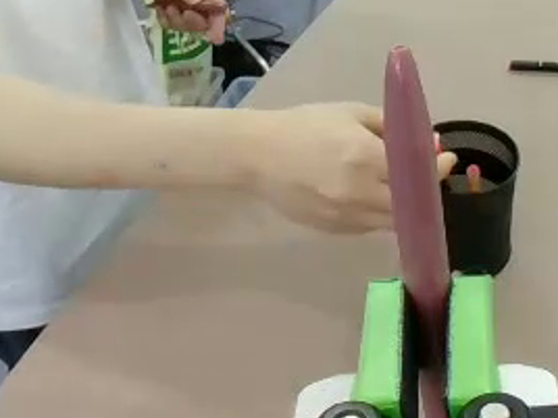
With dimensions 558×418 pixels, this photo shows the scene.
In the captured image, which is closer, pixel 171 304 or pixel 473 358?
pixel 473 358

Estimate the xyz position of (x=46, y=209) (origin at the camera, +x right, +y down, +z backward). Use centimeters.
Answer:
(-22.2, 0.3, -70.2)

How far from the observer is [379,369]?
0.124 meters

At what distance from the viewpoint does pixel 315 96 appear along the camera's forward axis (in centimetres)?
77.8

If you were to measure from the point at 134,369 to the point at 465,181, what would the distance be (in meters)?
0.295

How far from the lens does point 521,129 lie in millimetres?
695

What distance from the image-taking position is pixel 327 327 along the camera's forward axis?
568 mm

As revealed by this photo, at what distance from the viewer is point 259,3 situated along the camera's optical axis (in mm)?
2803

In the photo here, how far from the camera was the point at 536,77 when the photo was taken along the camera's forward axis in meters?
0.754

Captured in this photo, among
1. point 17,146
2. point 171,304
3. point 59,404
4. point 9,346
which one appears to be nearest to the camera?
point 17,146

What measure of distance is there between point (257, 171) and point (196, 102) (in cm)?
162.7

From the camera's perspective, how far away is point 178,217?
675 mm

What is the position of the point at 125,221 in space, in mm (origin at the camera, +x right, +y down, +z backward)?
(-165, 15, -804)

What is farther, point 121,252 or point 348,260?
point 121,252

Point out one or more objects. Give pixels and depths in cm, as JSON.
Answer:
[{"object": "reddish-brown pen", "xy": [415, 173], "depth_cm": 12.9}, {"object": "pen holder", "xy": [488, 211], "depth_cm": 52.3}]

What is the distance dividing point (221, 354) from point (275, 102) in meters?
0.308

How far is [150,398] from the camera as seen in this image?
21.44 inches

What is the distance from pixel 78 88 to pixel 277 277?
25.4cm
